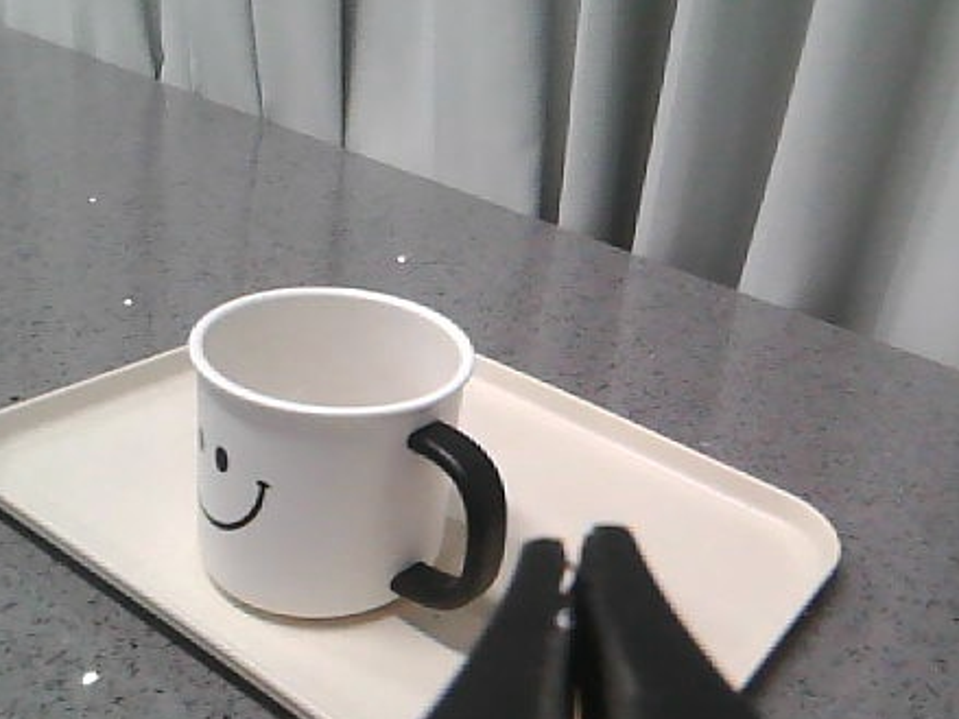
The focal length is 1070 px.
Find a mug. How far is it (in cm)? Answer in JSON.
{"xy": [330, 444], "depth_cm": 32.6}
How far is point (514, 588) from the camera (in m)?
0.10
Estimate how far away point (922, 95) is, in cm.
64.5
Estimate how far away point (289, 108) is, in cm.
88.4
